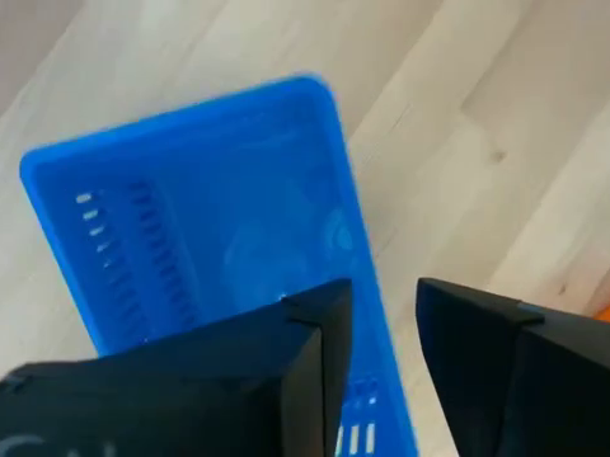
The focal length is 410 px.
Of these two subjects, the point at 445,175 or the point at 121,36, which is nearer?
the point at 121,36

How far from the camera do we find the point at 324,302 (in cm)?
8.1

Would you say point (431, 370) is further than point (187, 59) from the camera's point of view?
No

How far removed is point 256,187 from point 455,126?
0.449 feet

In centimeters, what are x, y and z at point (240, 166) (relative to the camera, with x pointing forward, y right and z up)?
(23.2, -3.5, 3.4)

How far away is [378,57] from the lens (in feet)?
0.800

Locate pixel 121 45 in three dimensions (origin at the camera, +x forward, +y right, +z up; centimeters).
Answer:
(21.4, -9.1, 9.2)

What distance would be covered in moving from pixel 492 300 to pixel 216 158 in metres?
0.182

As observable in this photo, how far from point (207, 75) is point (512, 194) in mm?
217

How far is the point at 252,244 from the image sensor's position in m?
0.240

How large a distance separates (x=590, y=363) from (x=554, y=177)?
29.6 centimetres

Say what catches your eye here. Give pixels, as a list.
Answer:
- wall (371, 380)

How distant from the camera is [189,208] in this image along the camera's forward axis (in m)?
0.235

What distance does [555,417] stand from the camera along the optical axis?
4.7 cm

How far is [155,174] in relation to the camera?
0.748 feet

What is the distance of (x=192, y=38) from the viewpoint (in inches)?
8.71

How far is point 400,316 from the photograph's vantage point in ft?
0.900

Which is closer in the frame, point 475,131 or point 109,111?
point 109,111
